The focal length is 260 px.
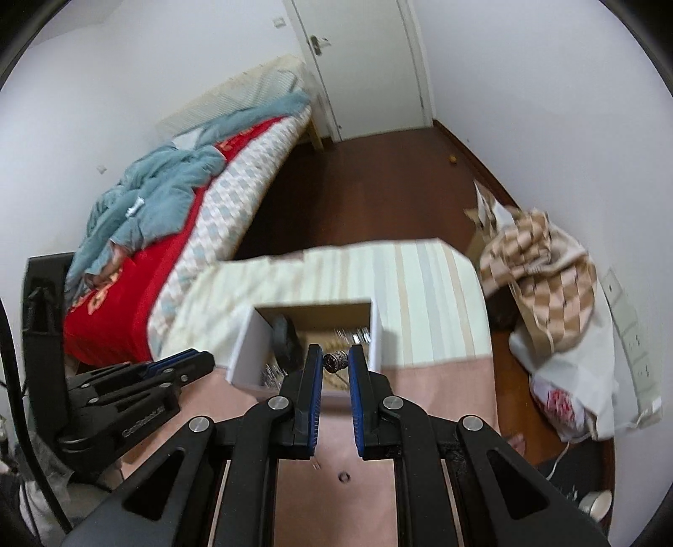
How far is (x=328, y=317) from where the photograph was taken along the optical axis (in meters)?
0.356

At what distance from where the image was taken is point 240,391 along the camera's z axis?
35.3cm

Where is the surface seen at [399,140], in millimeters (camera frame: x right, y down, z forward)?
(524, -1177, 1821)

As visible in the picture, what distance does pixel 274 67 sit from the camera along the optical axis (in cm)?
144.3

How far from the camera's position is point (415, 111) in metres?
1.811

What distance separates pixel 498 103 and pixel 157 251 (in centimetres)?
145.5

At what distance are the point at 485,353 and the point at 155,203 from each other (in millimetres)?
978

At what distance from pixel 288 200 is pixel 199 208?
91.1 centimetres

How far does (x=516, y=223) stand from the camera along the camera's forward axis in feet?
2.016

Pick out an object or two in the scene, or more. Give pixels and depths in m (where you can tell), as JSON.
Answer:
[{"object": "box", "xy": [246, 349], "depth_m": 0.332}, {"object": "silver chain necklace", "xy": [334, 360]}]

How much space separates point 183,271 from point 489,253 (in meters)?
0.828

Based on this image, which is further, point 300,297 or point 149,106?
point 149,106

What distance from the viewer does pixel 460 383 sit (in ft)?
0.919

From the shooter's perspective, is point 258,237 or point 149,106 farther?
point 149,106

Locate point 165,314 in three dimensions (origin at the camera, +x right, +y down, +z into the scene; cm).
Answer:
(-38.0, 6.5, 48.8)

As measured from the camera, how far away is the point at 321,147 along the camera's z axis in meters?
2.060

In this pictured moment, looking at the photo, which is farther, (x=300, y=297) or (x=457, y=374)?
(x=300, y=297)

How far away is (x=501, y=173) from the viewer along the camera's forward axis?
1.032m
